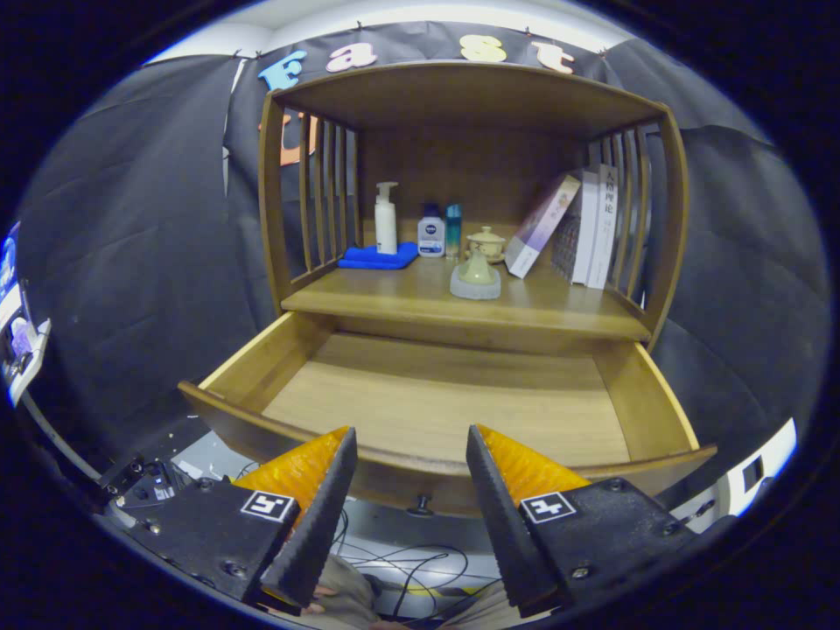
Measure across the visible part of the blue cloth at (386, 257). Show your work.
Real size ≈ 16.7 cm
Opposite edges: (338, 262), (417, 254)
Size in the image = √((417 - 338)² + (262 - 254)²) = 79 px
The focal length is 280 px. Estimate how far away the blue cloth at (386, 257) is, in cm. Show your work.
Depth = focal length × real size / size in the image = 280 × 16.7 / 79 = 59.2 cm
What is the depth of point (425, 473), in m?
0.154
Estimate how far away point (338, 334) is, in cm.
50.9
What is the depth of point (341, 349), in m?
0.465
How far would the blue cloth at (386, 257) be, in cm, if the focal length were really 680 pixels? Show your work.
Depth = focal length × real size / size in the image = 680 × 16.7 / 79 = 143.7 cm
